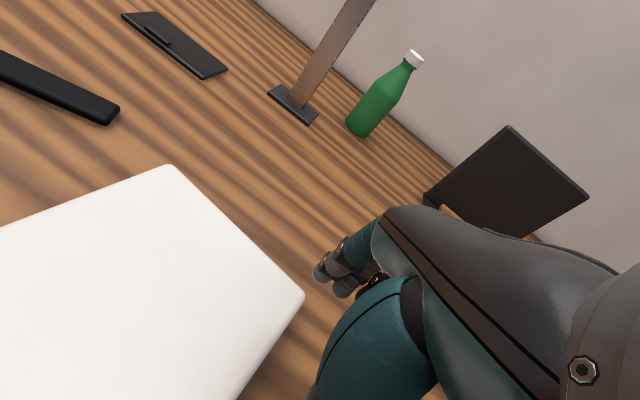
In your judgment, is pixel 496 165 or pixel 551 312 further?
pixel 496 165

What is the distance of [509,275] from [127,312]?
0.217 metres

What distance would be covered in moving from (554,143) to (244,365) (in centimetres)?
86.6

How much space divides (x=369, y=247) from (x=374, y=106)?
1.670 ft

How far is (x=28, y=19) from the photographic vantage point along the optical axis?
354 mm

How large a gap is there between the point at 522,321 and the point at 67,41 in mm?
490

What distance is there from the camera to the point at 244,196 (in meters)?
0.373

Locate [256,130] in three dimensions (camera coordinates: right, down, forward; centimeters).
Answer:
(-9.2, -10.1, 46.9)

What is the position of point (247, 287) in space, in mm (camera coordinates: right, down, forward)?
(-58, 71, 261)

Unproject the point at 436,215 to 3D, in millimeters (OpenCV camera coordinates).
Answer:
(40, 5, 112)

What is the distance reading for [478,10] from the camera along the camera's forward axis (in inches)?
26.99

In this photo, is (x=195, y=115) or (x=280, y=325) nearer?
(x=280, y=325)

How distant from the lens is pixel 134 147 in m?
0.328

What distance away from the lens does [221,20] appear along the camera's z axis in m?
0.638

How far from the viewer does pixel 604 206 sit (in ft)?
2.691

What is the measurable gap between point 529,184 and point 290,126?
0.425 metres

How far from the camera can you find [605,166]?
77.2cm

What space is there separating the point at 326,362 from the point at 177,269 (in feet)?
0.584

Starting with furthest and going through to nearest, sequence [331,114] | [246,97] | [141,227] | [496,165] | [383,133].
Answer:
[383,133]
[331,114]
[496,165]
[246,97]
[141,227]

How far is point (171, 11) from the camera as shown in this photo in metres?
0.547

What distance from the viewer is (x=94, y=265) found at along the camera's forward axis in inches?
8.19

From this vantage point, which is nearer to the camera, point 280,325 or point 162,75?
point 280,325

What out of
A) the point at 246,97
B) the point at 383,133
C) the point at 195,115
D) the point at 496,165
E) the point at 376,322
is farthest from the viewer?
the point at 383,133
